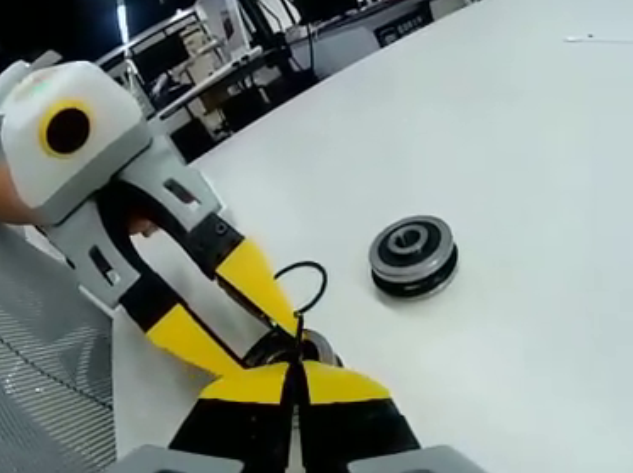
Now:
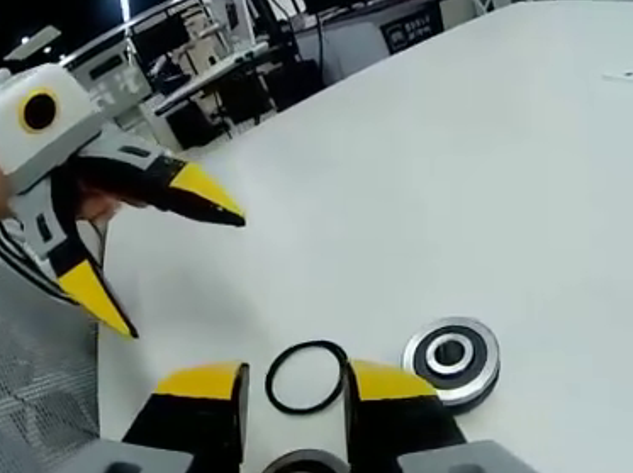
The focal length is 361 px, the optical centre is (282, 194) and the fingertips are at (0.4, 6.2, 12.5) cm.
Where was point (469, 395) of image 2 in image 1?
[423, 272]
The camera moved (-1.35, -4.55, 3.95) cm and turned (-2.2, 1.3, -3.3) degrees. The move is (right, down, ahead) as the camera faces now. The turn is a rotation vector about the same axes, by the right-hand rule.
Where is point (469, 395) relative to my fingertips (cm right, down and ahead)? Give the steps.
Match in image 1: (423, 272)
Lens distortion: too large to triangulate
Depth ≈ 10.9 cm
Right of the camera ≈ 7.2 cm
Down from the camera ≈ 7.7 cm
From the fingertips = (right, down, depth) - fingertips = (7.2, 7.7, 10.9) - (0.4, 6.2, 12.5) = (6.8, 1.5, -1.6) cm
Would the fingertips close on that exact spot? no
